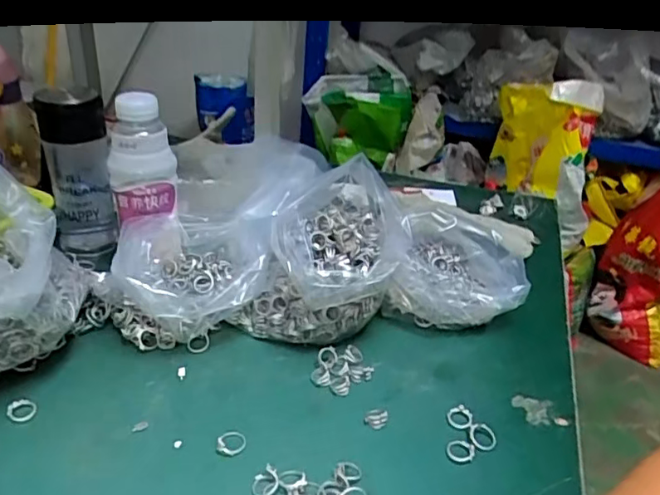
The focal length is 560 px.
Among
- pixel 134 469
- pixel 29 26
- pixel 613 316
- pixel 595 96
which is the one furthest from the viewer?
pixel 29 26

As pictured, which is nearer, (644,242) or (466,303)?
(466,303)

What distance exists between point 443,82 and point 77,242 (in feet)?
4.85

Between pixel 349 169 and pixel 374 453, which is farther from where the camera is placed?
pixel 349 169

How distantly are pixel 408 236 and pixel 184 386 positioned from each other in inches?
9.72

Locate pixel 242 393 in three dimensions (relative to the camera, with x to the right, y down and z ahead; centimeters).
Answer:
(-7.5, 12.6, 48.7)

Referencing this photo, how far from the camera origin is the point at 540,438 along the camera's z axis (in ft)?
1.52

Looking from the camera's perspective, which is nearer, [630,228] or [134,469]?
[134,469]

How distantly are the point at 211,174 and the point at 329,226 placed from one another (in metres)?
0.38

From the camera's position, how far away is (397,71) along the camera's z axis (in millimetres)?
1878

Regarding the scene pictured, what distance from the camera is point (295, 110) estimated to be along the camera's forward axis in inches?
71.46

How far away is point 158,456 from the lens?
42.2cm

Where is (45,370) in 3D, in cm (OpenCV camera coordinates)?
(-25.2, 10.9, 49.5)

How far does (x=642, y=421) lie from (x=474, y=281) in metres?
1.29

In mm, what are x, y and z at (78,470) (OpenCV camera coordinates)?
(-185, 164, 411)

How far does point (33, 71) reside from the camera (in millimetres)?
2478

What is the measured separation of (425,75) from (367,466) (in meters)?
1.63

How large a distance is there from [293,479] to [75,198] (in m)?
0.41

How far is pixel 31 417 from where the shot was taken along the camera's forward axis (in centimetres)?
44.5

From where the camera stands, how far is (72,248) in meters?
0.65

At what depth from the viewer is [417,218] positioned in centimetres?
59.8

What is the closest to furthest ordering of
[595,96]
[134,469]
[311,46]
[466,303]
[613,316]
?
[134,469], [466,303], [595,96], [613,316], [311,46]

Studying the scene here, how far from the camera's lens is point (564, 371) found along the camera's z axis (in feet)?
1.75
